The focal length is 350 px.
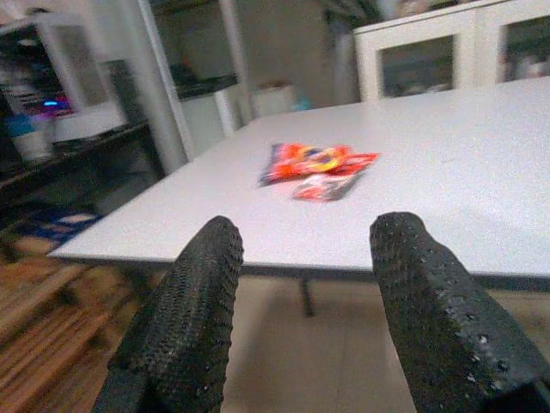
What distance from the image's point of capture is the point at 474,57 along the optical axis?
41.61 inches

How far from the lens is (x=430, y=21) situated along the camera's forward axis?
104.6cm

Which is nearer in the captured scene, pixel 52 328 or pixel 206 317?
pixel 206 317

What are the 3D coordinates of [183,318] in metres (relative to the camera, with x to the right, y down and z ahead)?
(-0.016, 0.020, 0.062)

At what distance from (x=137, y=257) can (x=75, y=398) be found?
2.972 ft

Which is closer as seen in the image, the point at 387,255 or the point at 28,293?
the point at 387,255

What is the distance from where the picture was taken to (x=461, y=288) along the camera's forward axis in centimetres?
6.5

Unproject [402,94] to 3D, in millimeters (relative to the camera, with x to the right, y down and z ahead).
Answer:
(438, -386, 1191)

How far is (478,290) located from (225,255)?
53 mm

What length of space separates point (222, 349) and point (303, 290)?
3.698 feet

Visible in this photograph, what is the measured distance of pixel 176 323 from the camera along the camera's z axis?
62 mm

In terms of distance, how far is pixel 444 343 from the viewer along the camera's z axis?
0.062 meters

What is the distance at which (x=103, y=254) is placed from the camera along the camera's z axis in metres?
0.433

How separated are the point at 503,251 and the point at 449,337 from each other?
0.257 metres

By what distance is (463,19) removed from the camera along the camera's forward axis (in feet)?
3.347

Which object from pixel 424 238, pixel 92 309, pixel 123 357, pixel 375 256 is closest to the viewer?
pixel 123 357

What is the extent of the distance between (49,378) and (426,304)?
3.512 feet

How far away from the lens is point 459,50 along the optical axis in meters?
1.060

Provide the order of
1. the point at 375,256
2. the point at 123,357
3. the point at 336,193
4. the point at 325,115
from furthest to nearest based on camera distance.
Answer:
the point at 325,115 → the point at 336,193 → the point at 375,256 → the point at 123,357

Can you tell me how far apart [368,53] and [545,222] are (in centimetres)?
99.1

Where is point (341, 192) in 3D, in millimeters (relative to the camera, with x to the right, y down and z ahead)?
(81, -17, 427)

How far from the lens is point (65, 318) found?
1026mm
